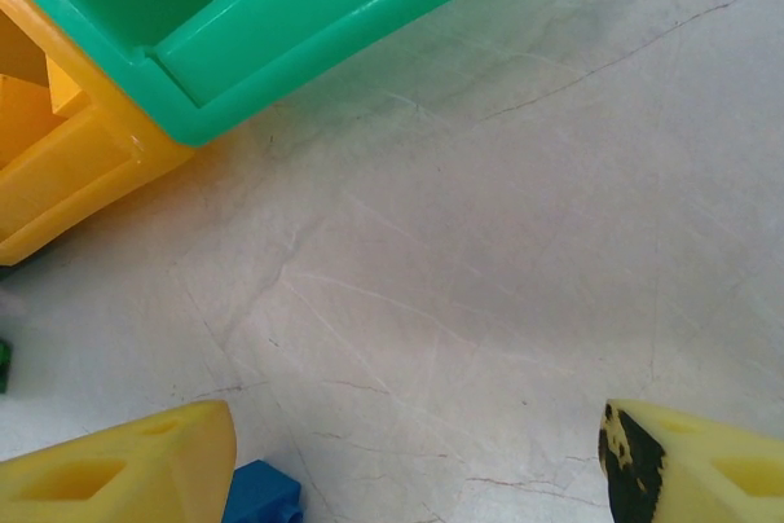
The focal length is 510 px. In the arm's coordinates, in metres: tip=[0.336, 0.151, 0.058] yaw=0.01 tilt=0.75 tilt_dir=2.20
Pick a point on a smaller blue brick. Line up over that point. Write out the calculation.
Smaller blue brick: at (263, 514)
Where the gripper would land: (500, 387)
Offset right in the image ≈ -0.069 m
Offset up in the image ≈ -0.039 m
Image right, in the arm's axes = (cos(yaw), sin(yaw)) = (cos(0.01), sin(0.01)) = (1.000, 0.010)
Image up, in the arm's axes = (-sin(yaw), cos(yaw)) = (-0.010, 1.000)
Move = offset right × image right + offset up × image up = -0.069 × (1.000, 0.010) + (-0.039) × (-0.010, 1.000) = (-0.069, -0.040) m
New position = tip + move = (0.336, 0.151) + (-0.069, -0.040) = (0.267, 0.111) m
Distance to move = √((-0.069)² + (-0.040)²) = 0.080 m
Already lined up (within 0.02 m)? 0.080 ≥ 0.02, so no
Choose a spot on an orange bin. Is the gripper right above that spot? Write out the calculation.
Orange bin: at (79, 145)
Where the gripper would land: (500, 387)
Offset right in the image ≈ -0.121 m
Offset up in the image ≈ 0.073 m
Image right, in the arm's axes = (cos(yaw), sin(yaw)) = (cos(0.01), sin(0.01)) = (1.000, 0.010)
Image up, in the arm's axes = (-sin(yaw), cos(yaw)) = (-0.010, 1.000)
Move = offset right × image right + offset up × image up = -0.121 × (1.000, 0.010) + 0.073 × (-0.010, 1.000) = (-0.122, 0.072) m
New position = tip + move = (0.336, 0.151) + (-0.122, 0.072) = (0.214, 0.223) m
Distance to move = √((-0.122)² + 0.072²) = 0.142 m
Lined up (within 0.02 m)? 0.142 ≥ 0.02, so no
